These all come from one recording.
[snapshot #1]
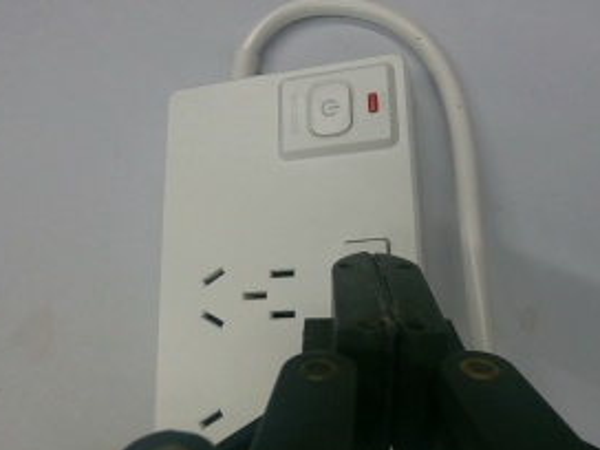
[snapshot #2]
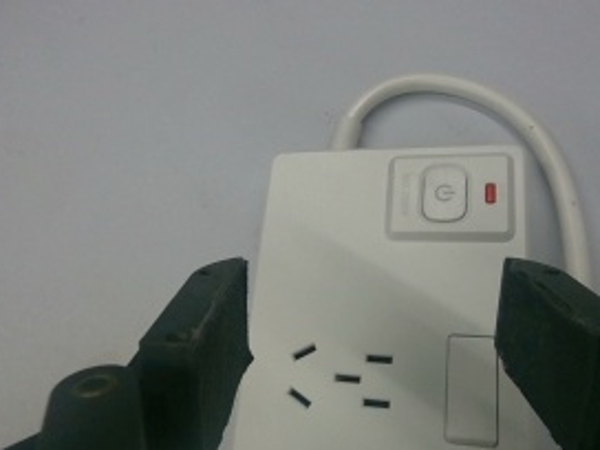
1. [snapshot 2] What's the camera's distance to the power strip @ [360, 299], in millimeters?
147
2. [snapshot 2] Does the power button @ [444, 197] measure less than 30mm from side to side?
yes
